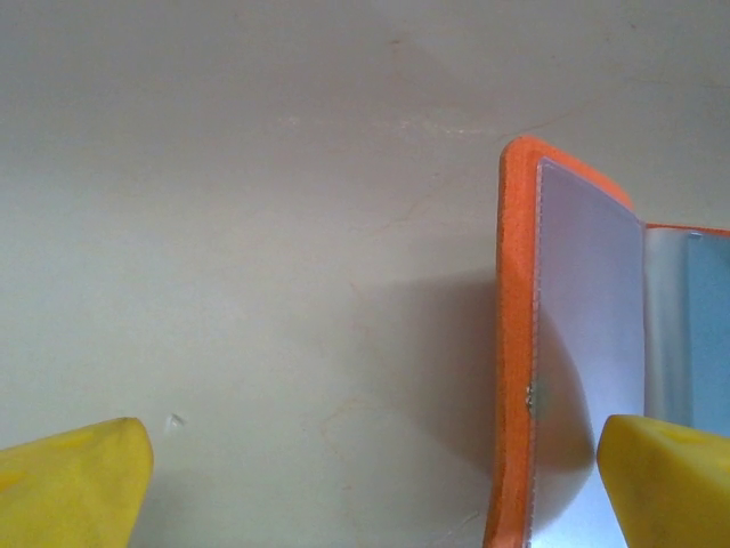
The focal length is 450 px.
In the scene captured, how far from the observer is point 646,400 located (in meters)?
0.119

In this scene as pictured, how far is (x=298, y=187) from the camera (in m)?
0.132

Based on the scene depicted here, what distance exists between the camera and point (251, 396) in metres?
0.122

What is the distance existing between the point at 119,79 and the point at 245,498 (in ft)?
0.411

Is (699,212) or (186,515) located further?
(699,212)

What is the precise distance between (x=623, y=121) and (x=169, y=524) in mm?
179

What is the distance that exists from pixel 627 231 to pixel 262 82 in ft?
0.362

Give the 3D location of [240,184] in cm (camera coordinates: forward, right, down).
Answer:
(13.0, -3.7, -2.6)

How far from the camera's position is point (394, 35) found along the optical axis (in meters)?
0.141

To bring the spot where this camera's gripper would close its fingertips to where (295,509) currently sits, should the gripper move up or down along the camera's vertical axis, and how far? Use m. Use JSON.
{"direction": "down", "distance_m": 0.028}

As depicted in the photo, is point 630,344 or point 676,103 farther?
point 676,103

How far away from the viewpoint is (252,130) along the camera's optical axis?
13.3cm

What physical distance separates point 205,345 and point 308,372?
0.096ft

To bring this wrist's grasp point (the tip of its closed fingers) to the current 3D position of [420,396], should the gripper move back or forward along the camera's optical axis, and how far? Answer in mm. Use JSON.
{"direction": "forward", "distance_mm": 33}

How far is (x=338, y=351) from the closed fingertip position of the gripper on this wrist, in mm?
36

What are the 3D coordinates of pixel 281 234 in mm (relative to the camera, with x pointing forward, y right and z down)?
(129, -24, -11)

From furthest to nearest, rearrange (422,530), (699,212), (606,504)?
1. (699,212)
2. (422,530)
3. (606,504)

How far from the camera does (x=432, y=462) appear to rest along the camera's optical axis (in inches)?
4.88

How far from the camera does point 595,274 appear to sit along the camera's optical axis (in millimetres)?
99

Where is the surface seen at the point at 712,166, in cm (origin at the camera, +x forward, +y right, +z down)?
(14.4, 11.3, -3.5)

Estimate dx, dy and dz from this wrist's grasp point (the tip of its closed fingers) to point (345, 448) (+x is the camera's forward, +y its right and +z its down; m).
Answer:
(0.029, -0.007, 0.013)

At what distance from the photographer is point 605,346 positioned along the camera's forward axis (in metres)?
0.101

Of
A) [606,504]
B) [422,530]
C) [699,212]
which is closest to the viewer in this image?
[606,504]

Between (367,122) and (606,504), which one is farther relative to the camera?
(367,122)

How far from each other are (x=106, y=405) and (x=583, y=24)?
187 millimetres

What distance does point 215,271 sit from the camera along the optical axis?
12.6 cm

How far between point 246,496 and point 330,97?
11.6 cm
